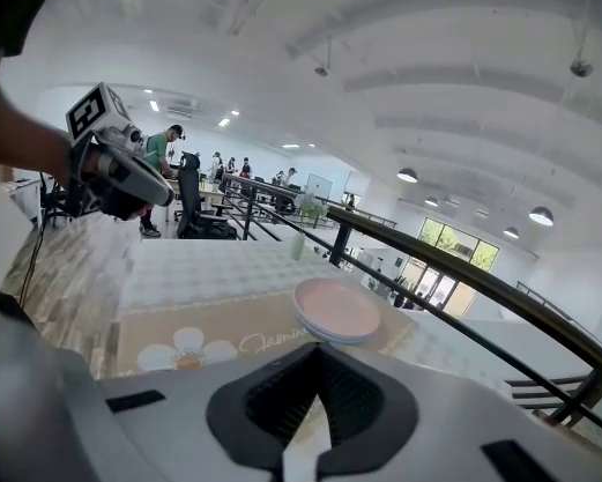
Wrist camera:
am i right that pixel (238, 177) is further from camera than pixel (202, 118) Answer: No.
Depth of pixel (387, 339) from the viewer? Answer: 41 cm.
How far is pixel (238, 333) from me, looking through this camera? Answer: 33 cm.
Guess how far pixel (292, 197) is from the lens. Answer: 131 cm.
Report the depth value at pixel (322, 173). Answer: 558 cm.
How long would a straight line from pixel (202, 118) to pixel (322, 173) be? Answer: 421 cm.
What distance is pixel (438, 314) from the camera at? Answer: 55 cm.
